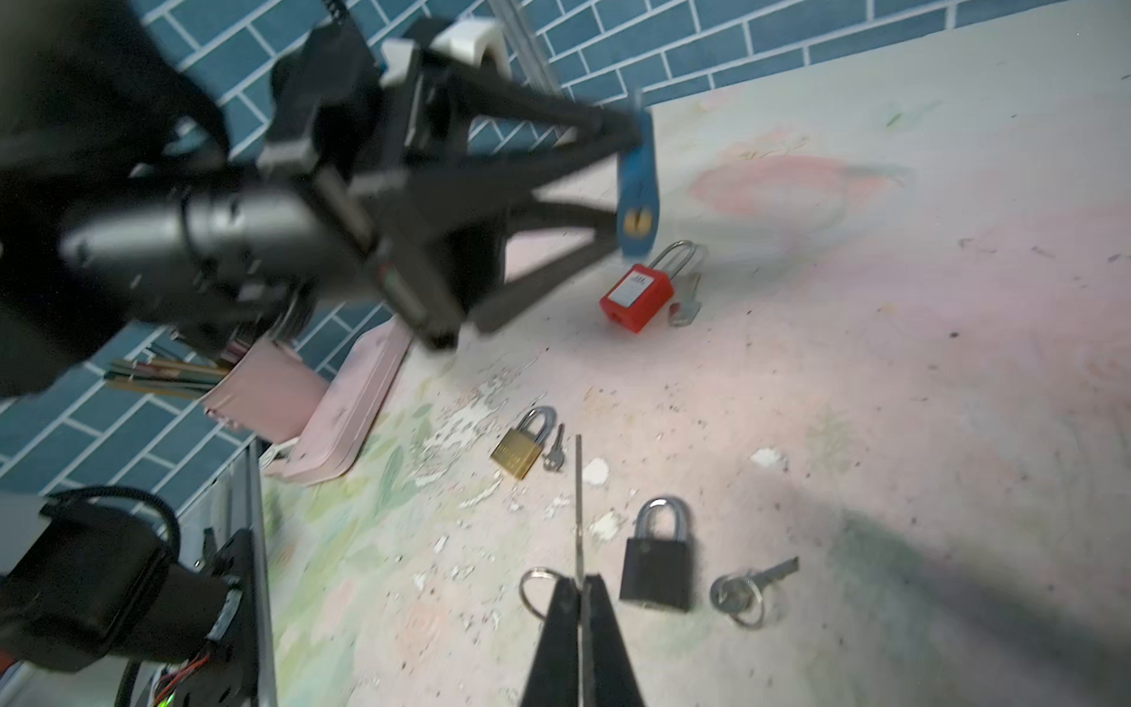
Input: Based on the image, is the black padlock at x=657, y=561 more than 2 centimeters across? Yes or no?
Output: yes
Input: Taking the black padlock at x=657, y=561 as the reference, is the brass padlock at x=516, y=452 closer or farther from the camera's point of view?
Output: farther
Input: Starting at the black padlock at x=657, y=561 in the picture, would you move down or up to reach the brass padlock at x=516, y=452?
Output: up
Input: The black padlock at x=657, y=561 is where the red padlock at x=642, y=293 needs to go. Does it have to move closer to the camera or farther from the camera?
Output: closer
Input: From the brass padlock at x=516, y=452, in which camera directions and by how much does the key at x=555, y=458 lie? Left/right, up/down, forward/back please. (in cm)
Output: right 2.9 centimeters, down 0.1 centimeters, back 1.0 centimeters
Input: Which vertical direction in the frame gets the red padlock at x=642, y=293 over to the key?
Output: down
